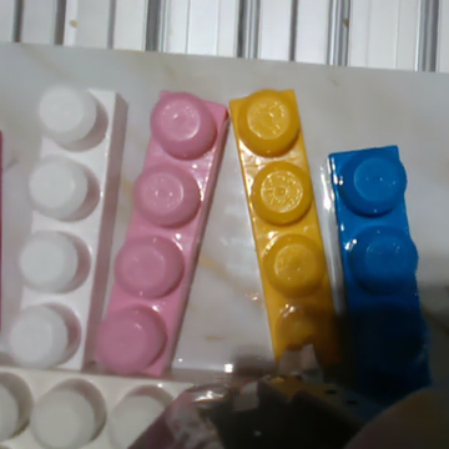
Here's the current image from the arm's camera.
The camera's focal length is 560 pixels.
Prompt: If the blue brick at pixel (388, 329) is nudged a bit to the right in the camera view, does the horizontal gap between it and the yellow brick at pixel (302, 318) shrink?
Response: no

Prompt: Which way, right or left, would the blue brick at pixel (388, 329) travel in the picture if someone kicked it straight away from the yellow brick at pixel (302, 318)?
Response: right

